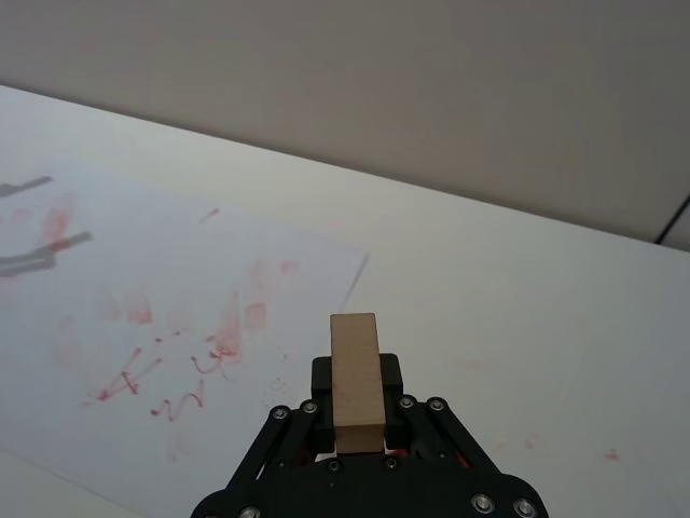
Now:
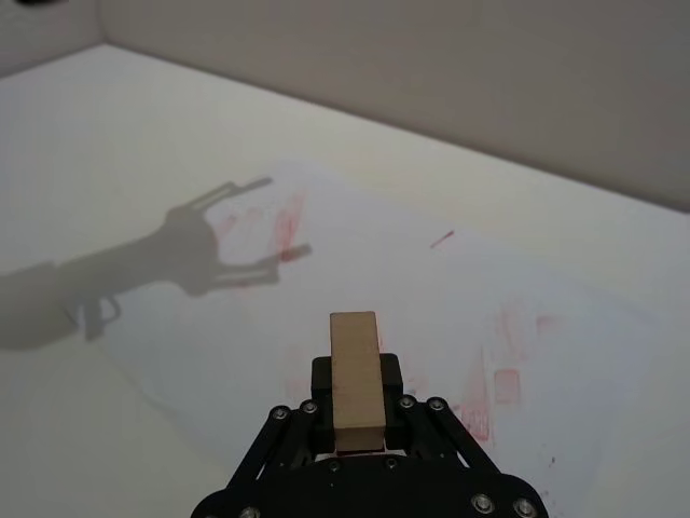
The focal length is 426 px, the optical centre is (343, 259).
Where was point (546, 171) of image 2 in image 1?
[303, 157]
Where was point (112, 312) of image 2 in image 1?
out of view
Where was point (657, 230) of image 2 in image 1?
[378, 193]
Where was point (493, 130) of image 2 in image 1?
[257, 125]
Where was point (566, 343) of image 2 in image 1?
[304, 279]
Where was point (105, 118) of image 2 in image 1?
out of view
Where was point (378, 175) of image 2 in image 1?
[157, 169]
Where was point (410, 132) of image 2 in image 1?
[190, 132]
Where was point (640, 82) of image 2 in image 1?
[346, 83]
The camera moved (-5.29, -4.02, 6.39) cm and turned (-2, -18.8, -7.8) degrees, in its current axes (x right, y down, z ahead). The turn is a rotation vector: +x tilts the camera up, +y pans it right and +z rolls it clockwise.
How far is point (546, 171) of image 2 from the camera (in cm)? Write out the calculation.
In image 1: (303, 157)
Lens distortion: small
Corrected for the turn = (303, 157) rotated by (2, 18.8, 7.8) degrees = (461, 143)
Parallax in x = 461 - 546 = -85 px
Pixels from centre = 461 - 343 = 118 px
Depth = (focal length · move right - pixels from centre · move ahead) / parallax = (426 · (-5.29) - 118 · 6.39) / (-85) = (-2253.54 - 754.02) / (-85) = -3007.56 / (-85) = 35.4 cm
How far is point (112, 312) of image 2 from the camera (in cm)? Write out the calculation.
In image 1: out of view, so can't triangulate
Estimated depth ≈ 26.2 cm
